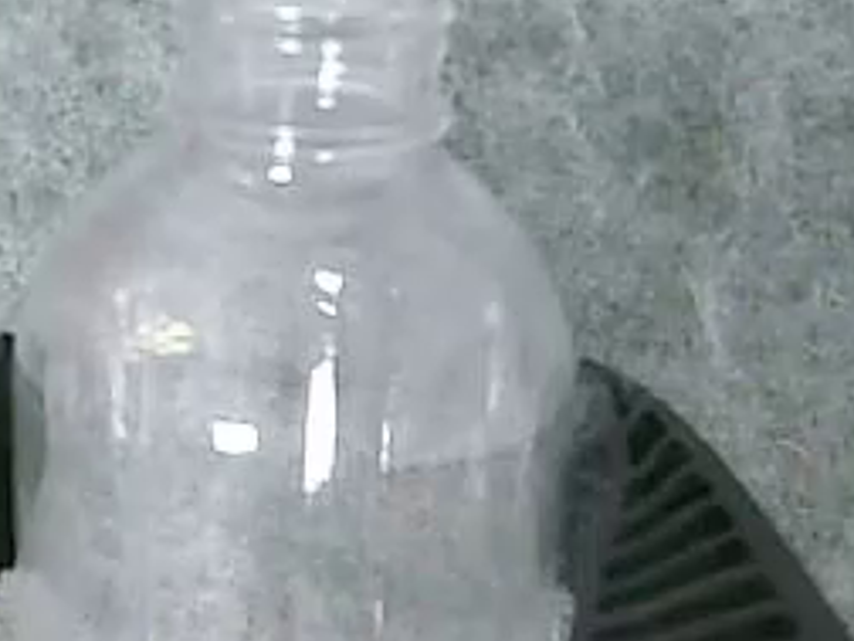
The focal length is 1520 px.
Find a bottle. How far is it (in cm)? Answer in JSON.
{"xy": [293, 337], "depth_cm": 11.7}
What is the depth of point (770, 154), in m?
0.181
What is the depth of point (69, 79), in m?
0.184
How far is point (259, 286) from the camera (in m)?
0.119
